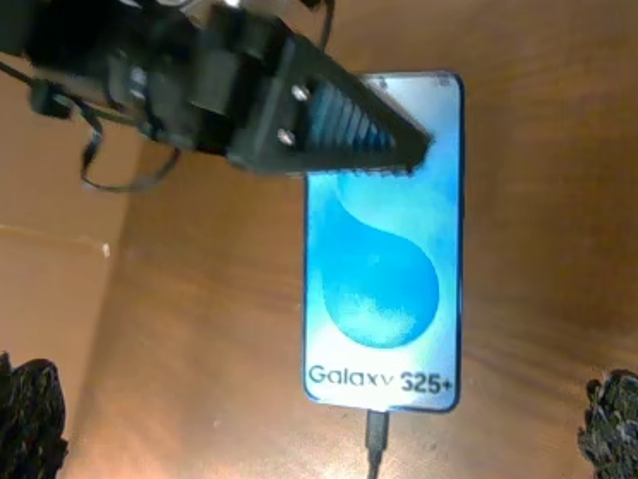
lateral offset of the phone from the gripper fingers? Answer in a sentence. The lateral shift required before the jaws line up with the phone is 22 mm right.
How far does the arm still need to advance before the fingertips are even with the phone? Answer in a sentence. For the fingertips to be even with the phone, the arm must advance 160 mm.
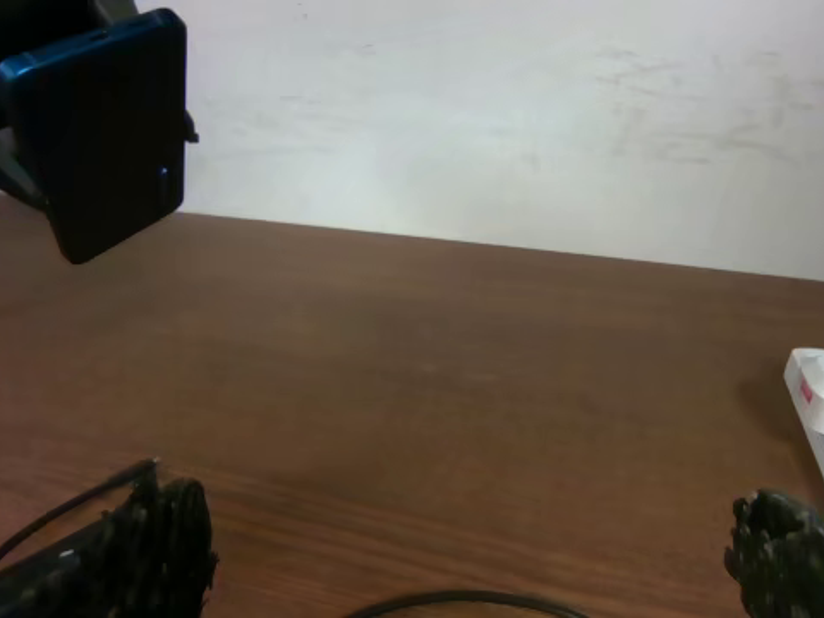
lateral offset of the phone from the gripper fingers? Answer in a sentence. The lateral shift required before the jaws line up with the phone is 160 mm left.
How far does the arm still need to advance before the fingertips are even with the phone? Answer in a sentence. For the fingertips to be even with the phone, the arm must advance 168 mm.
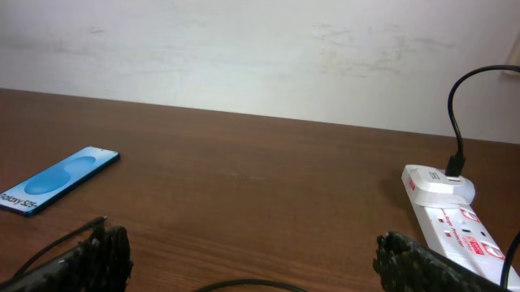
lateral offset of the phone from the gripper fingers? Answer in a sentence. The lateral shift required before the jaws line up with the phone is 310 mm left.
How far does the arm still need to advance before the fingertips are even with the phone? Answer in a sentence. For the fingertips to be even with the phone, the arm must advance 217 mm.
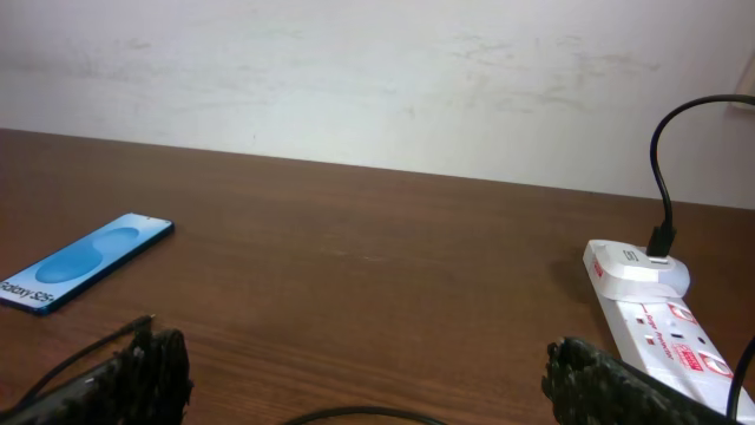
lateral offset of the phone from the gripper fingers? Answer in a sentence. The lateral shift required before the jaws line up with the phone is 310 mm left.
How far does the arm still need to advance before the fingertips are even with the phone? Answer in a sentence. For the fingertips to be even with the phone, the arm must advance 218 mm.
